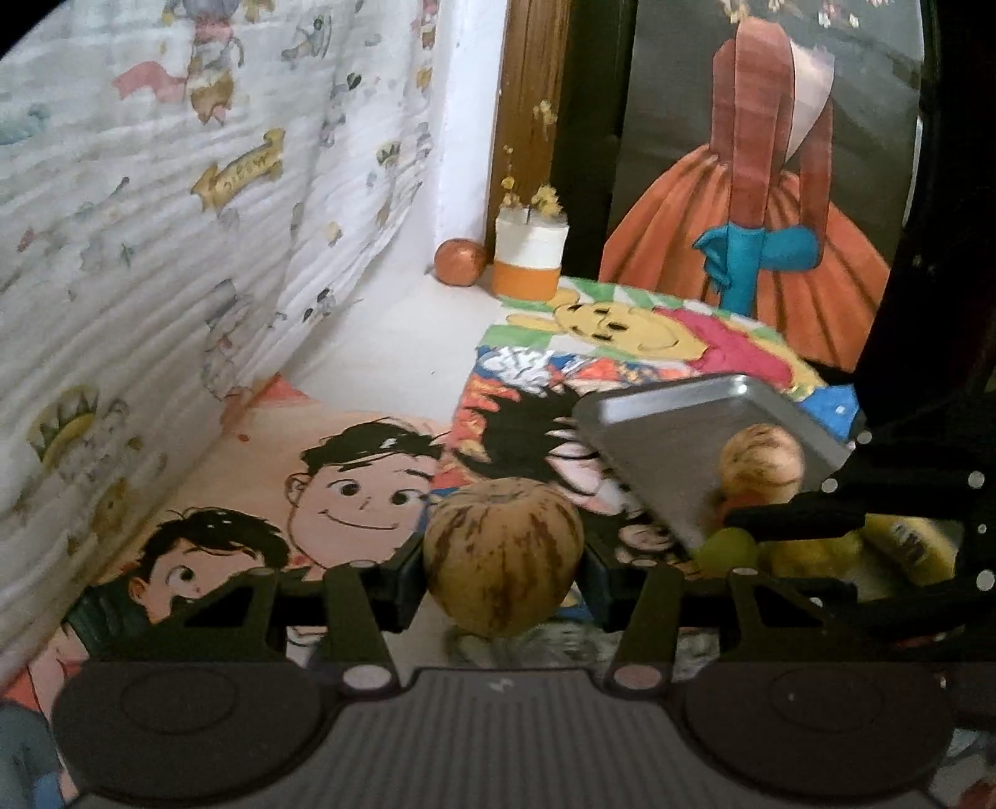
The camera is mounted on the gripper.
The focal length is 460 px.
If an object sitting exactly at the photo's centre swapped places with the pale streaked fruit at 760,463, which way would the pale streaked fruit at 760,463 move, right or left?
Left.
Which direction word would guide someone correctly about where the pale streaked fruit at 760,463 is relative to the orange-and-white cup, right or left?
Right.
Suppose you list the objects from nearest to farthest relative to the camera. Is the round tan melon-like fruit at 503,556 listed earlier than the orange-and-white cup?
Yes.
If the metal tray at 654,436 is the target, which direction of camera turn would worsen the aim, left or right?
Left.
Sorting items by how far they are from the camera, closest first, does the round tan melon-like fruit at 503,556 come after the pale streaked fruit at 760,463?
No.
